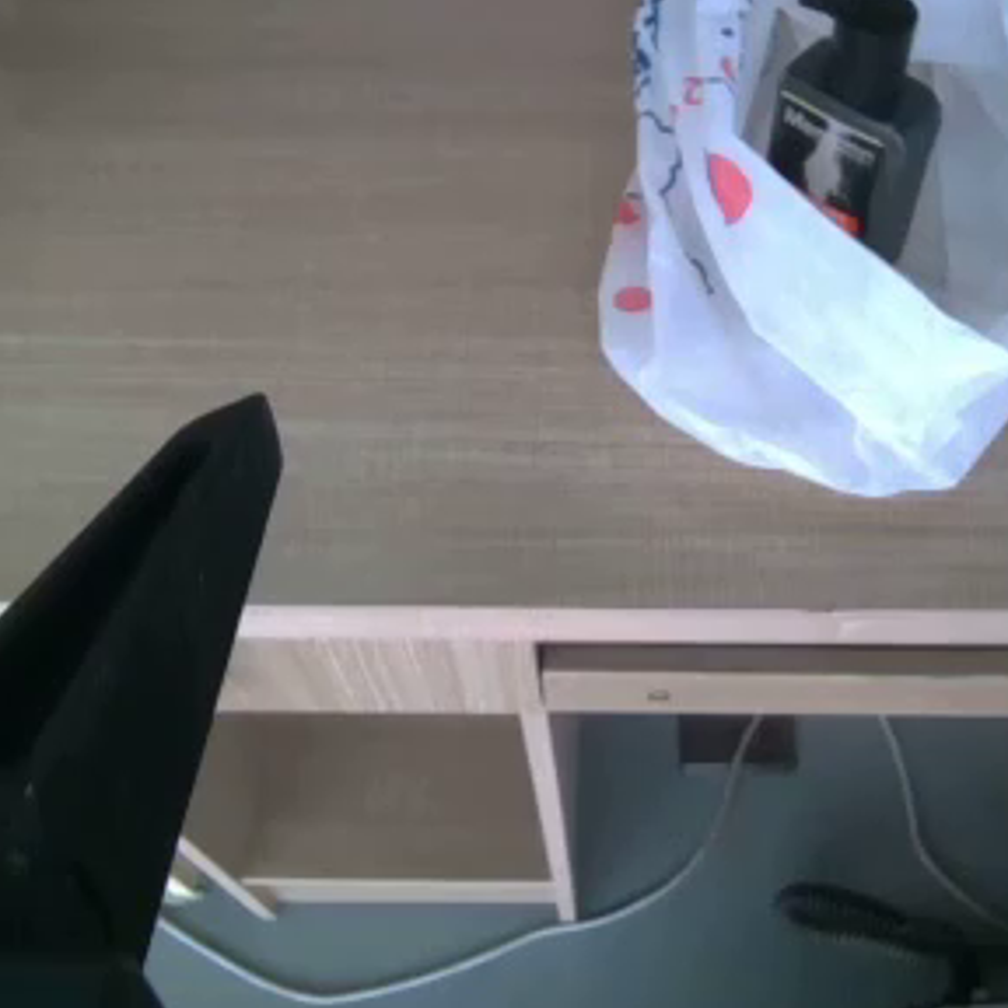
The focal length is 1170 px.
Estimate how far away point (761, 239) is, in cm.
41.3
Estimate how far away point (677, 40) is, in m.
0.473
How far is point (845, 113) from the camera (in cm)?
44.2
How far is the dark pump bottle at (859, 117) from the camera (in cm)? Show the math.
Actual size ≈ 6.2 cm
Edges: (778, 98), (934, 136)
Size in pixels = √((934 - 778)² + (136 - 98)²) = 161 px
Depth = focal length × actual size / size in pixels = 1170 × 6.2 / 161 = 45.1 cm
